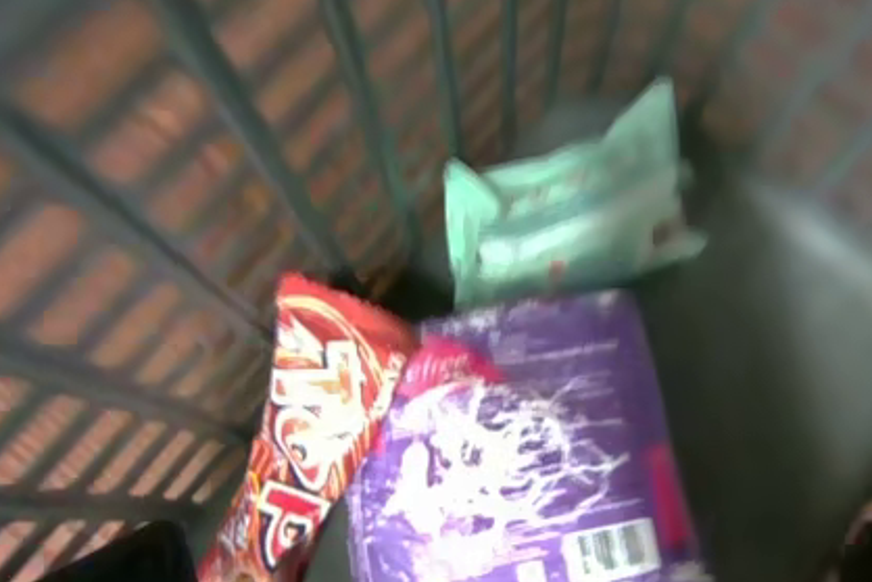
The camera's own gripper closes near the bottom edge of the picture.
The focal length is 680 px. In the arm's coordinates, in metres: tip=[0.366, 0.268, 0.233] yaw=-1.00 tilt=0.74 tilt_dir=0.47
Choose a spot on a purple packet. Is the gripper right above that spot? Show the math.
Purple packet: at (522, 474)
Going straight down, the gripper lands at: (475, 534)
Error right in the picture ~ 0.017 m
Error up in the picture ~ 0.021 m
Picture right, in the arm's axes = (cos(yaw), sin(yaw)) = (cos(-1.00), sin(-1.00)) = (0.540, -0.841)
Picture up, in the arm's axes = (-sin(yaw), cos(yaw)) = (0.841, 0.540)
Move = error right * picture right + error up * picture up = 0.017 * (0.540, -0.841) + 0.021 * (0.841, 0.540) = (0.027, -0.003) m
Target = tip + move = (0.366, 0.268) + (0.027, -0.003) = (0.393, 0.265) m
Length of the move = sqrt(0.027**2 + (-0.003)**2) = 0.027 m
Lined up (within 0.02 m)? 0.027 >= 0.02, so no
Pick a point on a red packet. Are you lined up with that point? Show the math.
Red packet: at (295, 474)
Going straight down, the gripper lands at: (475, 534)
Error right in the picture ~ -0.068 m
Error up in the picture ~ 0.021 m
Picture right, in the arm's axes = (cos(yaw), sin(yaw)) = (cos(-1.00), sin(-1.00)) = (0.540, -0.841)
Picture up, in the arm's axes = (-sin(yaw), cos(yaw)) = (0.841, 0.540)
Move = error right * picture right + error up * picture up = -0.068 * (0.540, -0.841) + 0.021 * (0.841, 0.540) = (-0.019, 0.069) m
Target = tip + move = (0.366, 0.268) + (-0.019, 0.069) = (0.347, 0.337) m
Length of the move = sqrt((-0.019)**2 + 0.069**2) = 0.072 m
Lined up (within 0.02 m)? 0.072 >= 0.02, so no
